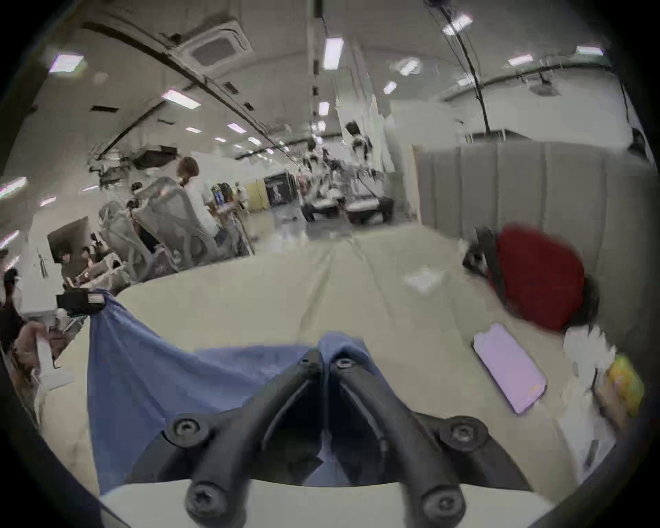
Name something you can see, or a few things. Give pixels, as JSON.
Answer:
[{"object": "red bag", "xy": [536, 278]}]

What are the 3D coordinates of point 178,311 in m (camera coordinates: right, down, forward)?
(-0.534, 0.167, 0.546)

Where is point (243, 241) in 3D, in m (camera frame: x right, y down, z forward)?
(-0.721, -0.193, 1.533)

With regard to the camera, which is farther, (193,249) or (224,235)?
(224,235)

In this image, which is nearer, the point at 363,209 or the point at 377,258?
the point at 377,258

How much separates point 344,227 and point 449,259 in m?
2.745

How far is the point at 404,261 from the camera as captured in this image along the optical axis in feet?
2.005

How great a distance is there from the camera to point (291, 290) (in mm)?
574

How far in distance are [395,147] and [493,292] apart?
11.175 ft

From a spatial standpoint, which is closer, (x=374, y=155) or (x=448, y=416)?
(x=448, y=416)

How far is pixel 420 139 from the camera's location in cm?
225.4

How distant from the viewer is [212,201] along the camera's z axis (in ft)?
4.295

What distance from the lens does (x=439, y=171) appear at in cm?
64.8

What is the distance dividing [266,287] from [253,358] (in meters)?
0.325

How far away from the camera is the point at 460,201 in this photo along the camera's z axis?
57.8cm

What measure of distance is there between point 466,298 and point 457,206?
1.307ft

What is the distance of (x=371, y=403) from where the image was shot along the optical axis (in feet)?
0.200

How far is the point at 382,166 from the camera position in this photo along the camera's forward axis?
2.777 m
